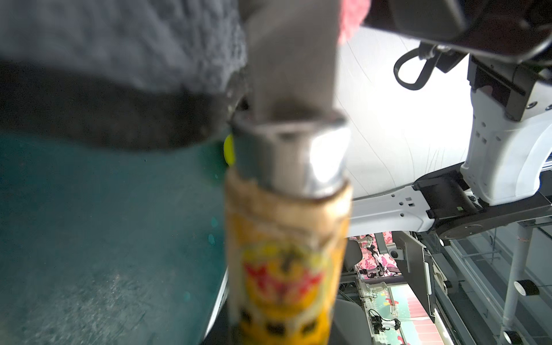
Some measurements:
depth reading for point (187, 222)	0.285 meters
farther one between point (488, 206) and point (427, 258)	Point (427, 258)
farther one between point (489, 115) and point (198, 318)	Point (198, 318)
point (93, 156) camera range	0.198 meters
